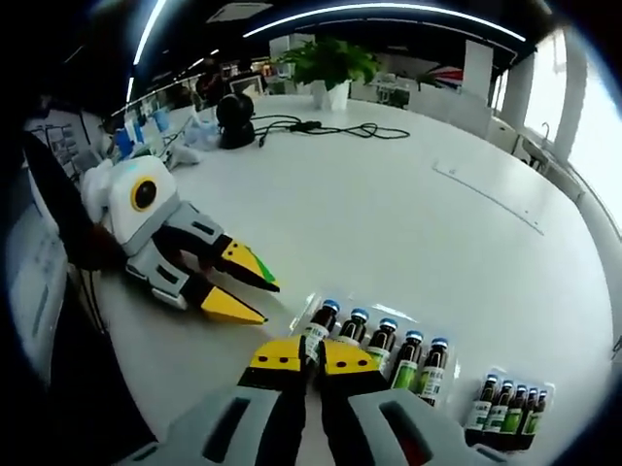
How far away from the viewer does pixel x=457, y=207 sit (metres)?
~0.272 metres
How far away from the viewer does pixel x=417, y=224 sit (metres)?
~0.246 metres
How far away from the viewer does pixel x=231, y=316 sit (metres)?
~0.131 metres
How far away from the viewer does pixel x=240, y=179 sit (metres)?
~0.338 metres
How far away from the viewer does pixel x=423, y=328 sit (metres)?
~0.155 metres
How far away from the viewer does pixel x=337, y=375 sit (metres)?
~0.068 metres
